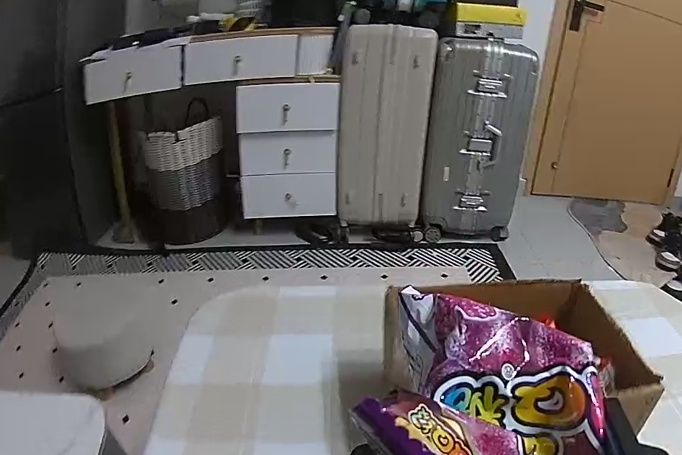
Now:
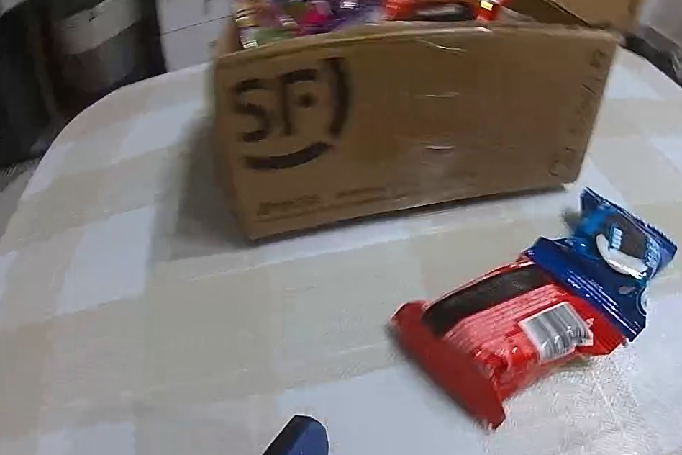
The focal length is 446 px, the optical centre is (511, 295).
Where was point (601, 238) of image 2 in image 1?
out of view
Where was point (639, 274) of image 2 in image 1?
out of view
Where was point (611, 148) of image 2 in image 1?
hidden
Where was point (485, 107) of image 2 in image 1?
hidden
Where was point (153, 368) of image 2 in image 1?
out of view
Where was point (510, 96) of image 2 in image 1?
hidden
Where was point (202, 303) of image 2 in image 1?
out of view
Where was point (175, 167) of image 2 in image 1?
[327, 402]
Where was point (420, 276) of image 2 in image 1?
out of view
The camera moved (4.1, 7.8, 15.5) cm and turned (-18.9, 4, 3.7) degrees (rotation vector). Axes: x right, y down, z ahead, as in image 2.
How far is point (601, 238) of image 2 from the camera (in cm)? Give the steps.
In image 1: out of view, so can't triangulate
Estimated depth ≈ 22.7 cm
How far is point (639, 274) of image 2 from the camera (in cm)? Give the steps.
In image 1: out of view, so can't triangulate
Estimated depth ≈ 22.1 cm
